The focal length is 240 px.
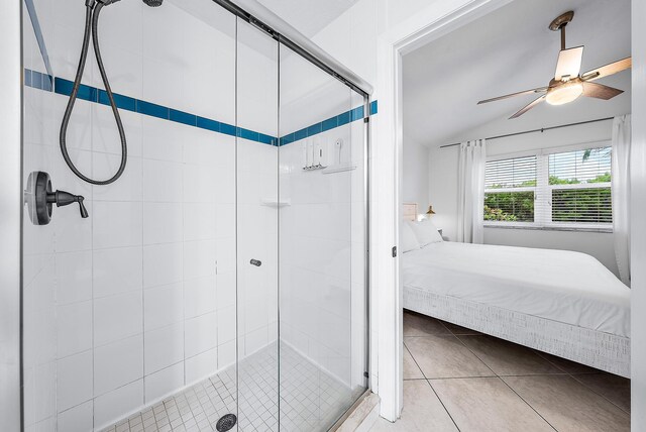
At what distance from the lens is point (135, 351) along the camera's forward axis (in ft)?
4.20

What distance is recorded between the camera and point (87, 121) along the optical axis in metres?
1.12

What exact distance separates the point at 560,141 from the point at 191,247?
197 inches

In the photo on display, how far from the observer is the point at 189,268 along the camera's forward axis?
4.82 ft

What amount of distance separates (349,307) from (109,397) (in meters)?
1.27

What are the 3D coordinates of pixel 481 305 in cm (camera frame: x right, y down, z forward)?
(123, 69, 188)

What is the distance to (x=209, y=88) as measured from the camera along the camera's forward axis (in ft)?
4.96

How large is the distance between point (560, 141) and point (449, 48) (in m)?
2.84

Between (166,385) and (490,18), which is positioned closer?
(166,385)

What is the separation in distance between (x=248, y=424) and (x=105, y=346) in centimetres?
79

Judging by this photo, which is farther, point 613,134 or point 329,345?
point 613,134

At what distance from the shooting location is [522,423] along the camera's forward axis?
4.28 ft

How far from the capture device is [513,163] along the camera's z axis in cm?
407

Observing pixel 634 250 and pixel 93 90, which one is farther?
pixel 93 90

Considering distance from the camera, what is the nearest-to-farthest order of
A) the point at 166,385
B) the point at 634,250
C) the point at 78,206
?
the point at 634,250 < the point at 78,206 < the point at 166,385

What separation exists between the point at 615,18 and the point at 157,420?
4.60m

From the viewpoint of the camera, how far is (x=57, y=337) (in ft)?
3.19

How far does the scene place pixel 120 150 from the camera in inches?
47.3

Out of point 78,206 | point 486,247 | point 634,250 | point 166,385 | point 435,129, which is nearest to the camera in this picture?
point 634,250

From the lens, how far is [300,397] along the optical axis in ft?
4.05

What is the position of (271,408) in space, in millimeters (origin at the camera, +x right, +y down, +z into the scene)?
(-258, 953, 1209)

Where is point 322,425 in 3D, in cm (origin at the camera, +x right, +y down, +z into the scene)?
(0, 101, 118)

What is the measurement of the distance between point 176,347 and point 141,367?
168 mm
